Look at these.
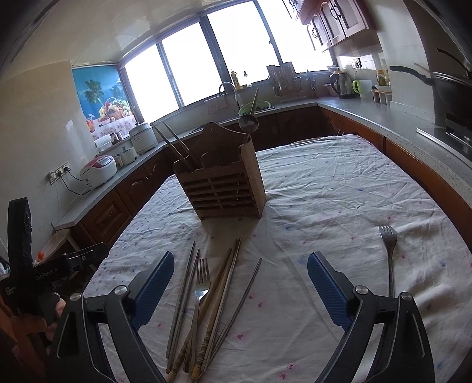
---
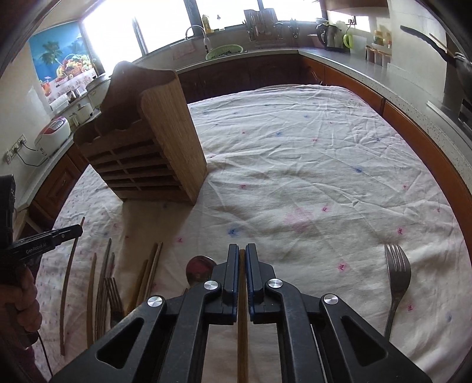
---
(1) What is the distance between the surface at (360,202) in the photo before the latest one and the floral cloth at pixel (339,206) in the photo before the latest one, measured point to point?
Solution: About 4.3 cm
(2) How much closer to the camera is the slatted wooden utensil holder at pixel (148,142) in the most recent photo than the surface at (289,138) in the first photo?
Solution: 122.6 cm
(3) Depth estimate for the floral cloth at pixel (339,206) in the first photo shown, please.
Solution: About 29.2 cm
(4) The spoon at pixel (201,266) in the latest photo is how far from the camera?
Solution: About 14.6 cm
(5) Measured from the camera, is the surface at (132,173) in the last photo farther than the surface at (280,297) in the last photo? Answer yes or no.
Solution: Yes
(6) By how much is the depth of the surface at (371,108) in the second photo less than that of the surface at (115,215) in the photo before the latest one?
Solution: 71.2 cm
